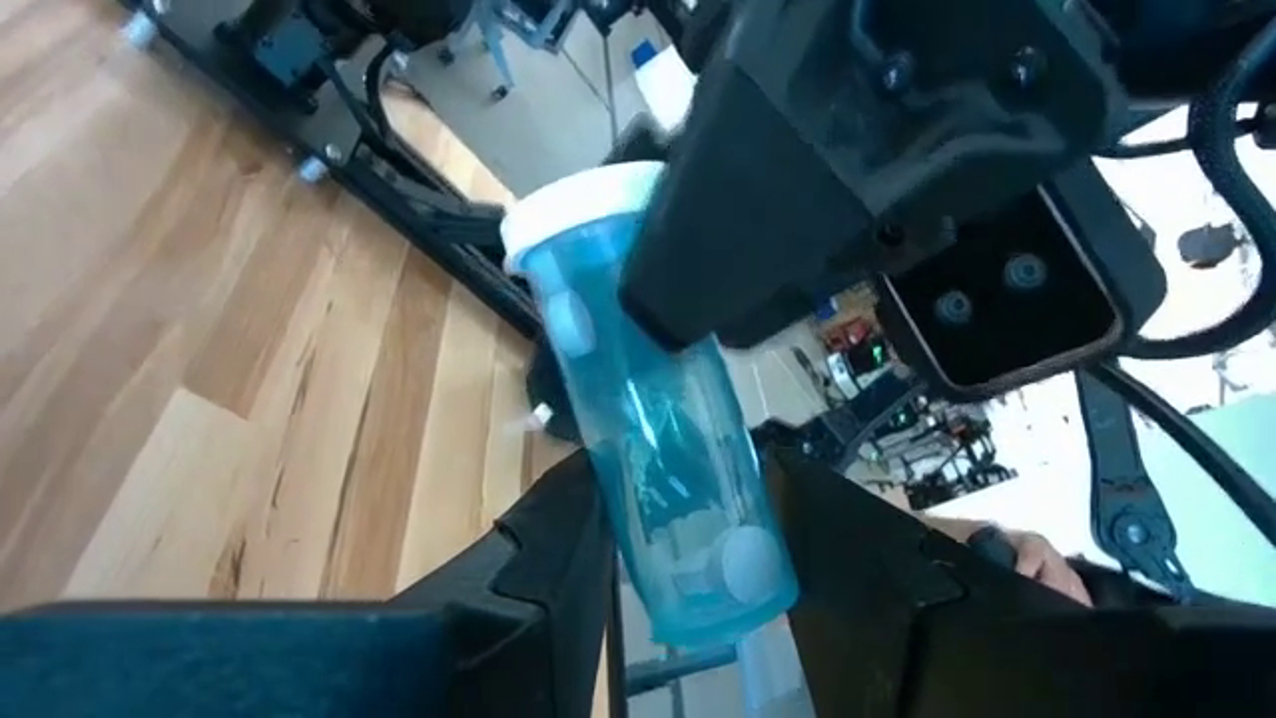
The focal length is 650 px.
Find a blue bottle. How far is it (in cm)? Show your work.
Position in the image: (652, 397)
Opposite edges: (572, 176), (722, 643)
Size in pixels = √((722 - 572)² + (643 - 176)²) = 490 px
Physical size ≈ 7.0 cm
Depth = focal length × physical size / size in pixels = 650 × 7.0 / 490 = 9.3 cm
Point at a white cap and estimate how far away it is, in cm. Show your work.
Position in the image: (609, 190)
Opposite edges: (504, 242), (661, 164)
Size in pixels = √((661 - 504)² + (242 - 164)²) = 175 px
Physical size ≈ 2.7 cm
Depth = focal length × physical size / size in pixels = 650 × 2.7 / 175 = 10.0 cm
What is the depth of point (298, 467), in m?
0.314
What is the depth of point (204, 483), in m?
0.273
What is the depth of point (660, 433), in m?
0.092
